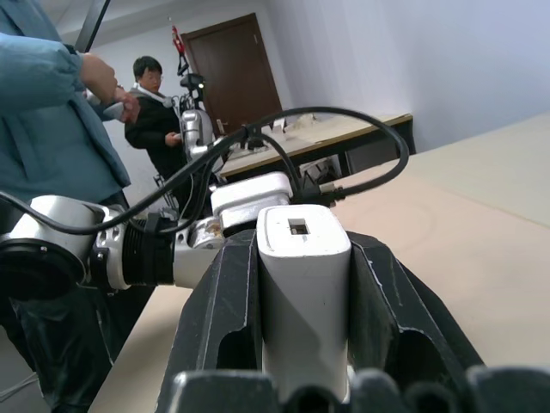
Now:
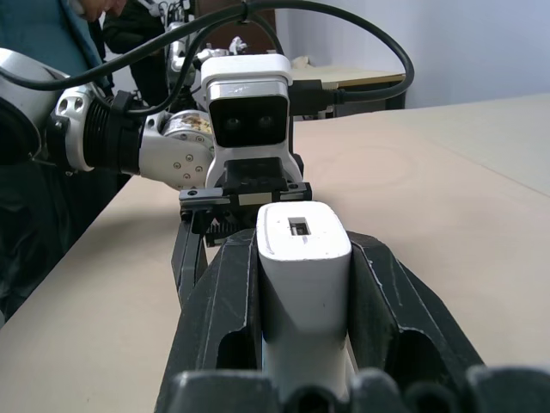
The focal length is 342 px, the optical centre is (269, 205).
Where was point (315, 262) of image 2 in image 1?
moved
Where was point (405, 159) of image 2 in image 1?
[423, 215]
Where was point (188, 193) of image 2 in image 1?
hidden
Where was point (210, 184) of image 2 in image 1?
hidden
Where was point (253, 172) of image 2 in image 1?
hidden
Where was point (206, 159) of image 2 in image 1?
hidden
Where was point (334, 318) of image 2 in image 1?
on the gripper
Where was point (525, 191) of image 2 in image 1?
out of view
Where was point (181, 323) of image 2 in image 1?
on the gripper
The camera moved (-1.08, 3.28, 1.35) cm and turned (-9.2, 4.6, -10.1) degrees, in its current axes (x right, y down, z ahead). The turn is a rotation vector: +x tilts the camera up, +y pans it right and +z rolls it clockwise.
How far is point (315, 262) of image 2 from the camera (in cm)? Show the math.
Same point in image 1: it moved, so can't triangulate
Estimated depth ≈ 7.4 cm
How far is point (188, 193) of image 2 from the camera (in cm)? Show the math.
Same point in image 1: hidden, so can't triangulate
Estimated depth ≈ 19.6 cm
